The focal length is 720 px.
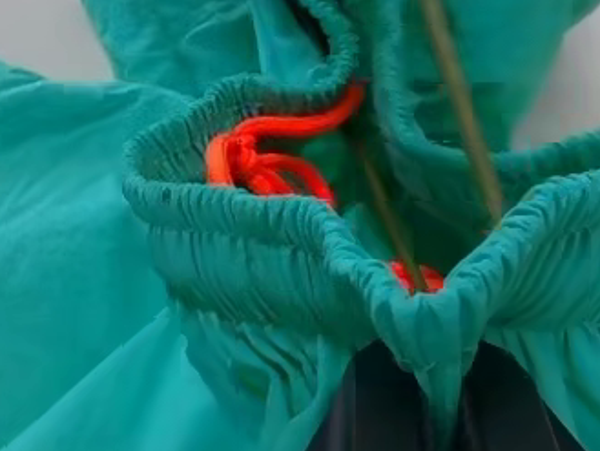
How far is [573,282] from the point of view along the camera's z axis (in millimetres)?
101

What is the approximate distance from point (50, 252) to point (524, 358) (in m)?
0.15

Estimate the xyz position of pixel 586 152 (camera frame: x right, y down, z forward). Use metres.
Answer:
(0.054, -0.014, 0.132)

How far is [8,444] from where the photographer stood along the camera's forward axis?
0.18 meters

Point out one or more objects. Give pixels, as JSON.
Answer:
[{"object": "olive wire hanger", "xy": [445, 41]}]

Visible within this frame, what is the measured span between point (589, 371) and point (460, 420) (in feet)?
0.16

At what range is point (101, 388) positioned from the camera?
183mm

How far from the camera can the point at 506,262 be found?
0.08 metres

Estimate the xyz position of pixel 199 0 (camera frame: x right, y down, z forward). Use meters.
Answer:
(-0.036, -0.080, 0.269)

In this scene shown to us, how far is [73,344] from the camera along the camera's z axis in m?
0.20

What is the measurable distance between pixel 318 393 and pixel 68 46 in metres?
0.20

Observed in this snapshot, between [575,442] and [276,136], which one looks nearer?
[575,442]

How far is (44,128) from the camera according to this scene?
244mm

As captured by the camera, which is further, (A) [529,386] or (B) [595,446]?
(B) [595,446]

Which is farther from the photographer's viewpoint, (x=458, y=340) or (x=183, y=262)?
(x=183, y=262)

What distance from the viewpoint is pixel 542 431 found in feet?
0.22

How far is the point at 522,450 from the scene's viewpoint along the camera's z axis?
0.07 meters
